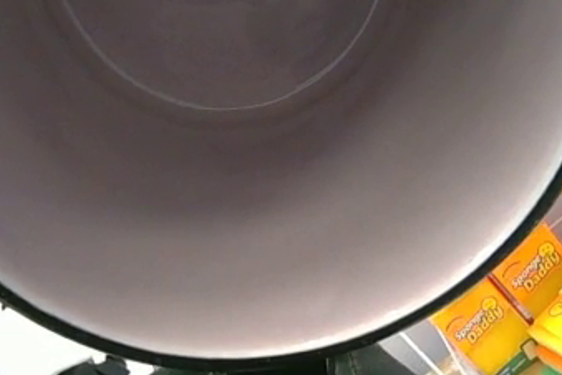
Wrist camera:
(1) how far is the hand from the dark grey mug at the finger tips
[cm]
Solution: about 5.1 centimeters
